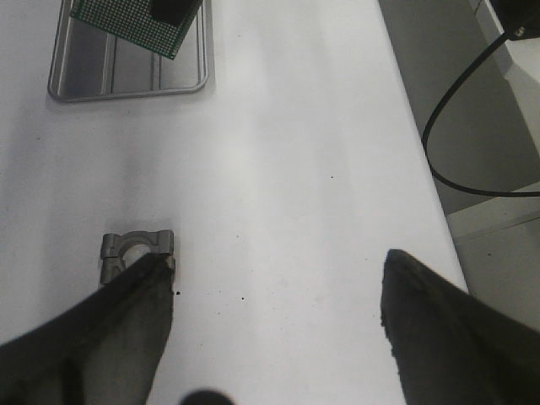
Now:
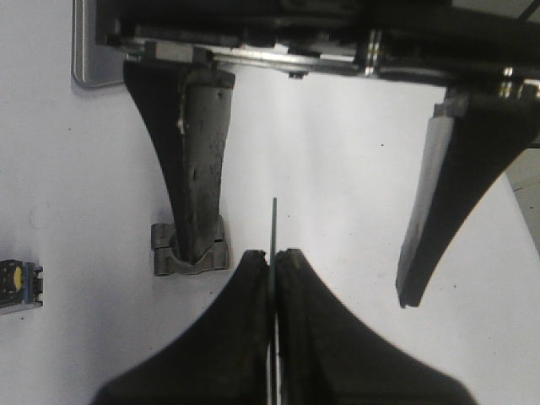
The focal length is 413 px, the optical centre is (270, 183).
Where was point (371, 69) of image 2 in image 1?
moved
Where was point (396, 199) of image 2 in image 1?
[339, 228]
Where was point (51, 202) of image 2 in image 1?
[10, 205]
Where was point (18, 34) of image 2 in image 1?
[2, 45]
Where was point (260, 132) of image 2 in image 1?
[220, 155]
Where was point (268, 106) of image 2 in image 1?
[230, 132]
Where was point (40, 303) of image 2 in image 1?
out of view
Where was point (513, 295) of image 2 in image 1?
hidden
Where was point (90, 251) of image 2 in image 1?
[41, 255]
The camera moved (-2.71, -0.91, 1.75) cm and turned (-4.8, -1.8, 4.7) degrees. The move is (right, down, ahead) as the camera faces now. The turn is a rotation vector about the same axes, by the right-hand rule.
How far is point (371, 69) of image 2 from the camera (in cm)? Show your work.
In image 1: it moved, so can't triangulate
Estimated depth ≈ 12.7 cm
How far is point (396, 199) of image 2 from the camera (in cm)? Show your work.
In image 1: (339, 228)
Lens distortion: small
Corrected for the turn = (339, 228) rotated by (4.8, 1.8, -4.7) degrees = (354, 187)
Parallax in x = 354 - 396 = -42 px
Pixels from centre = 354 - 270 = 84 px
Depth = (focal length · move right - pixels from centre · move ahead) / parallax = (413 · (-2.71) - 84 · 1.75) / (-42) = (-1119.23 - 147) / (-42) = -1266.23 / (-42) = 30.1 cm
